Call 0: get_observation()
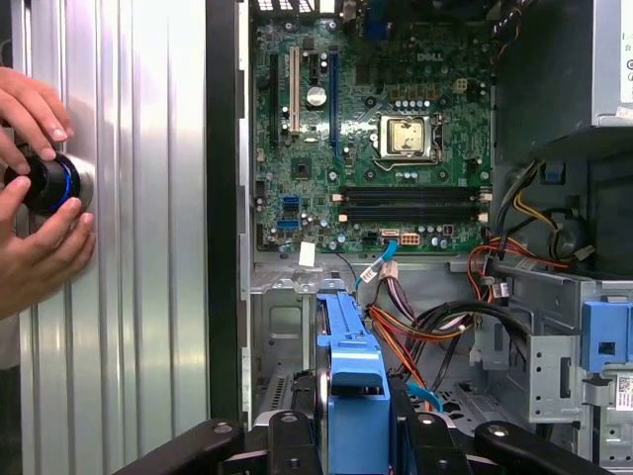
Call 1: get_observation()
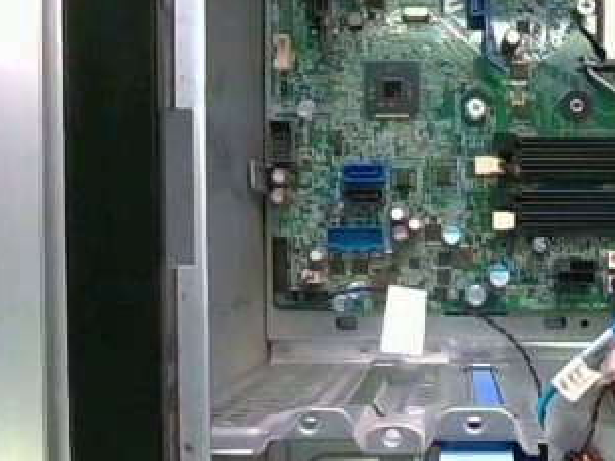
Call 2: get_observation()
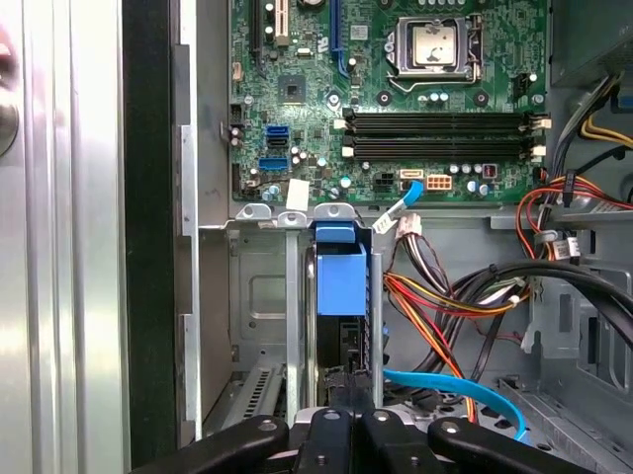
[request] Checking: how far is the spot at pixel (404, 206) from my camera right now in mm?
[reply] Approximately 257 mm.
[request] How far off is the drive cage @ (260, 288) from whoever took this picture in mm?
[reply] Approximately 324 mm.
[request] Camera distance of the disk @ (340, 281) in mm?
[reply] Approximately 168 mm.
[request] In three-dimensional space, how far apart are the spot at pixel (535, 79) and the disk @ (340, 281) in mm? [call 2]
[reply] Approximately 242 mm.
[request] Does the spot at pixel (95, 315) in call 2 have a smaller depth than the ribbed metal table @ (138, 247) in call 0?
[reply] Yes.
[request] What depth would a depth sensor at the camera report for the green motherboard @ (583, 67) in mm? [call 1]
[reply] Approximately 302 mm.
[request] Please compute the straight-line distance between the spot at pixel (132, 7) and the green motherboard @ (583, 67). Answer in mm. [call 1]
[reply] Approximately 195 mm.
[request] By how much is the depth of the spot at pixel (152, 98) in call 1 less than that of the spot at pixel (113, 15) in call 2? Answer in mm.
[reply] 157 mm.
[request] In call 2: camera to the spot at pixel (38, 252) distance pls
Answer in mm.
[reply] Approximately 330 mm.
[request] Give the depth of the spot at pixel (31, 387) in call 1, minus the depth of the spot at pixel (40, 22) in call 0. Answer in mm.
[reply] -69 mm.
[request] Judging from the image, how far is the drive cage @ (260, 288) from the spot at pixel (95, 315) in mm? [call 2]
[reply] Approximately 144 mm.
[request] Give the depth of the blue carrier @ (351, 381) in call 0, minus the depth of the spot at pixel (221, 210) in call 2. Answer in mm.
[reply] -161 mm.
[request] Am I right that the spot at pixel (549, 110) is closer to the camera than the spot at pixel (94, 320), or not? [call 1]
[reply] No.
